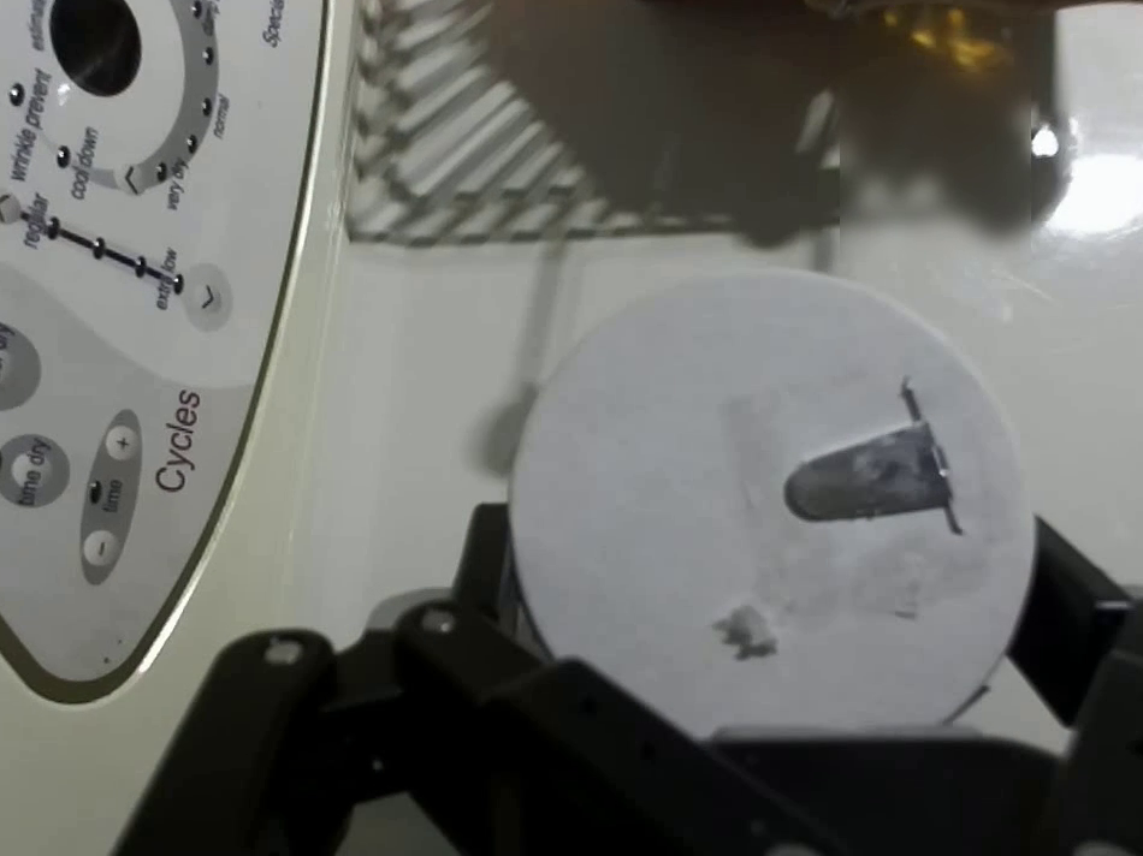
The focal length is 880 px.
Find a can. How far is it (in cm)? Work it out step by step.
Position in the image: (758, 488)
Opposite edges: (509, 514), (1023, 490)
Size in pixels = √((1023 − 509)² + (514 − 490)²) = 515 px
Physical size ≈ 8.4 cm
Depth = focal length × physical size / size in pixels = 880 × 8.4 / 515 = 14.4 cm
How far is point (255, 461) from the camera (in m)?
0.30
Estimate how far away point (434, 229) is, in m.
0.35
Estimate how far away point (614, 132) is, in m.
0.35
